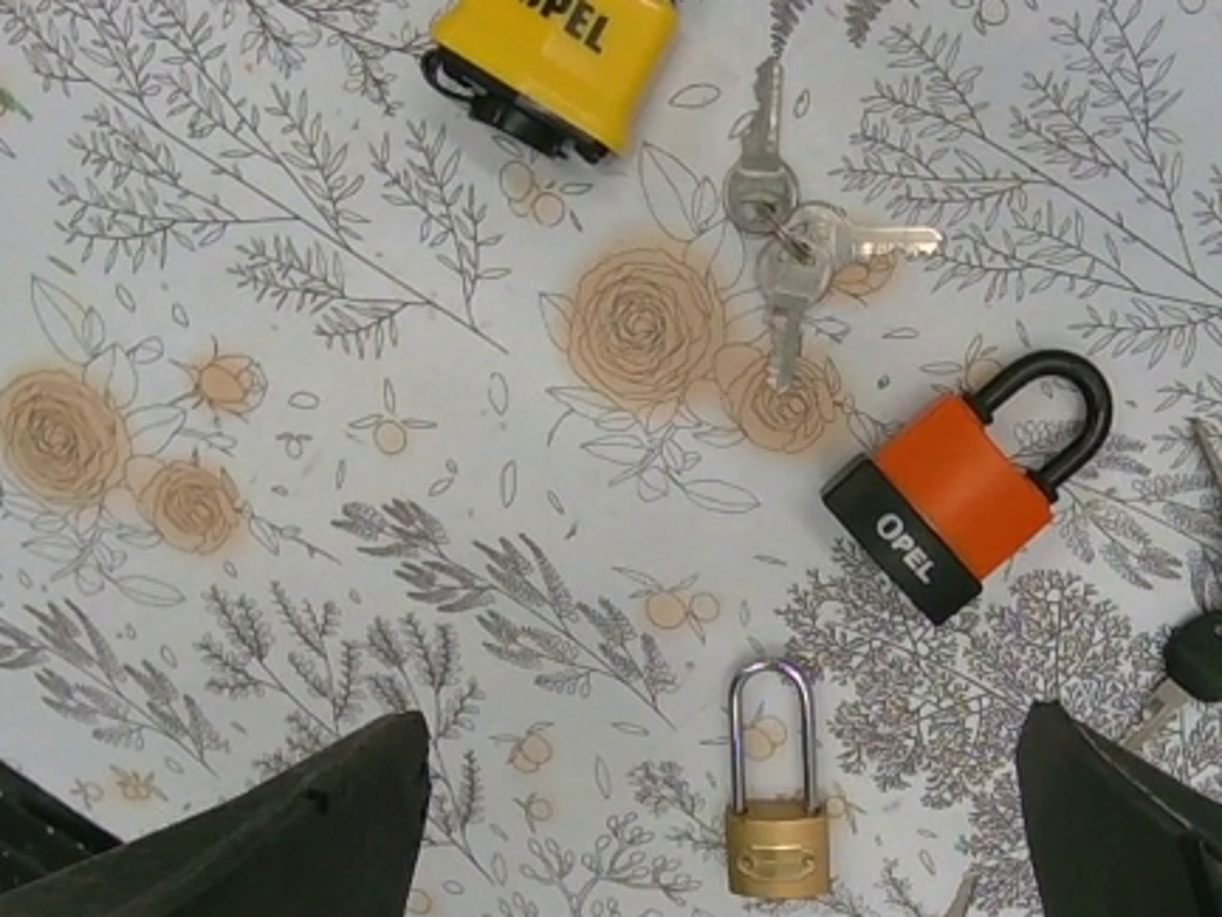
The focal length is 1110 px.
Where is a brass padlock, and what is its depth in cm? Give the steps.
Position in the image: (780, 861)
Endpoints: (766, 662), (781, 898)
Span in pixels = √((781 - 766)² + (898 - 662)²) = 236 px
Real span ≈ 7.0 cm
Distance = focal length · real span / span in pixels = 1110 · 7.0 / 236 = 32.9 cm
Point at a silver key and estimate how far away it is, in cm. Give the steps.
Position in the image: (794, 269)
Endpoints: (795, 244), (795, 368)
Span in pixels = 368 - 244 = 124 px
Real span ≈ 3.1 cm
Distance = focal length · real span / span in pixels = 1110 · 3.1 / 124 = 27.8 cm
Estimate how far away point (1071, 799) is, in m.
0.128
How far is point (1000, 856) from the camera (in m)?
0.327
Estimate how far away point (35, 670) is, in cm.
33.6
